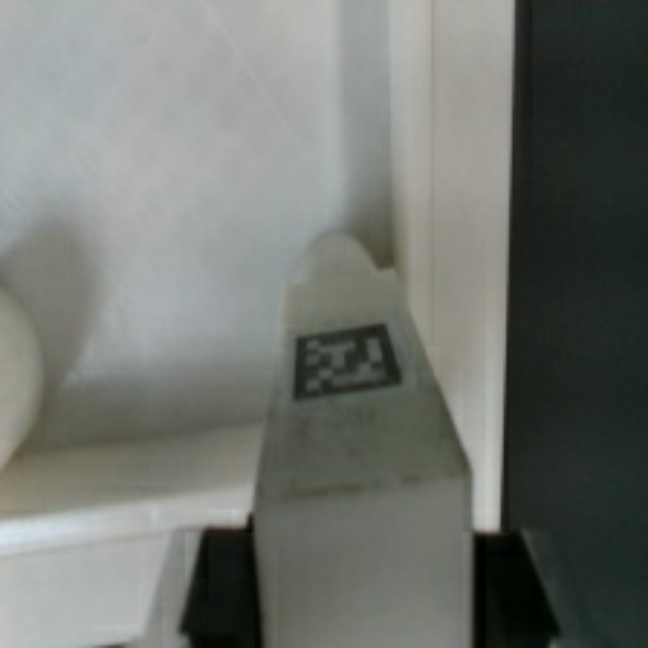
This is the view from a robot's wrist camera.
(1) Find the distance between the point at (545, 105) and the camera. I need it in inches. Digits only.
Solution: 5.7
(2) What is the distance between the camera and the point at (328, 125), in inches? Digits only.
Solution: 5.5
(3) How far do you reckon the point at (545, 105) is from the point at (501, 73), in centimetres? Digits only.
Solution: 4.0
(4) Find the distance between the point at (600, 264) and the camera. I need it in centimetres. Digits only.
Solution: 15.3
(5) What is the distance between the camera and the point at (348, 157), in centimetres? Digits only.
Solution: 14.2
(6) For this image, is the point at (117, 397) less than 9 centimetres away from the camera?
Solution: no
